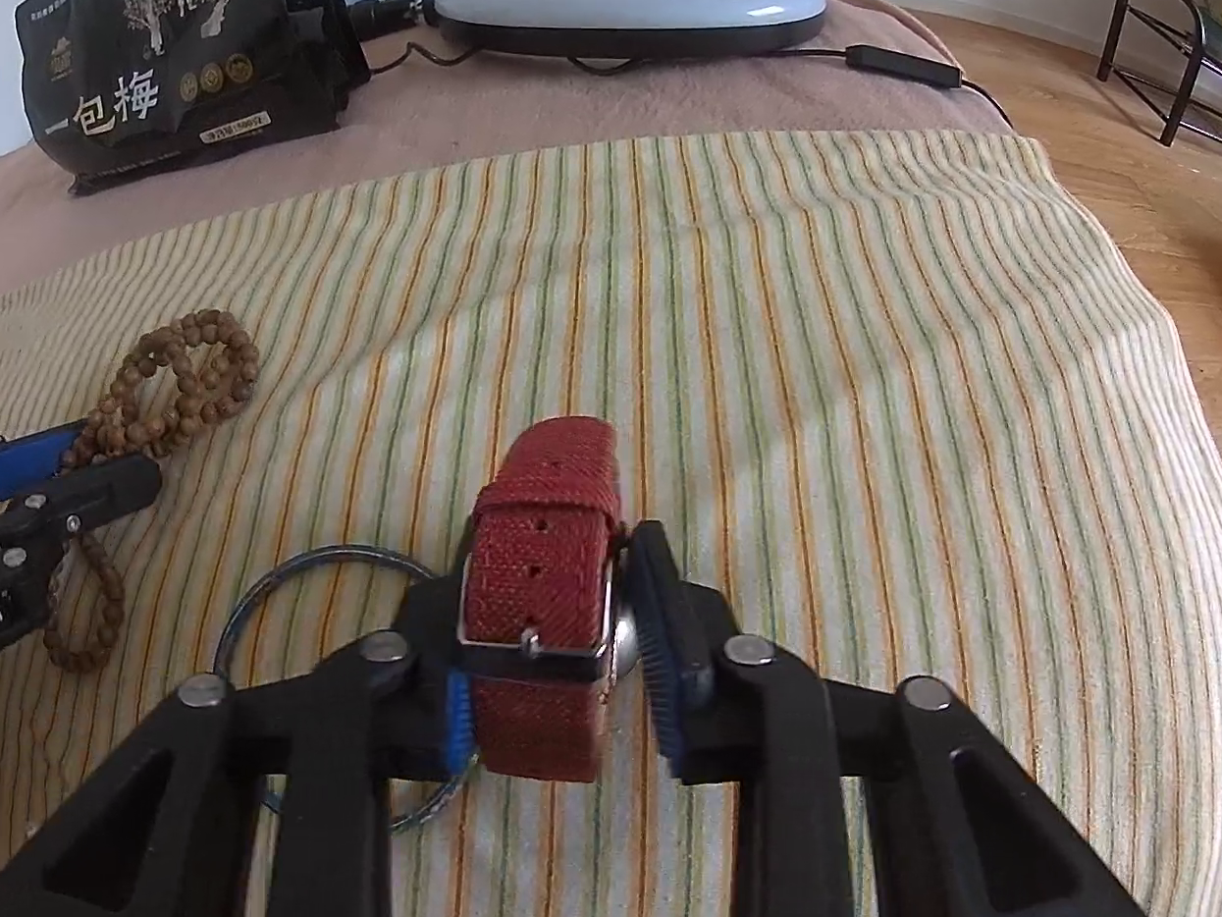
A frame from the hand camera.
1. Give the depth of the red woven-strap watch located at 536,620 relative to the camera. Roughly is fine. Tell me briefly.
About 3 inches.
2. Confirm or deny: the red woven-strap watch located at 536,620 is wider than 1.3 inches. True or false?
False.
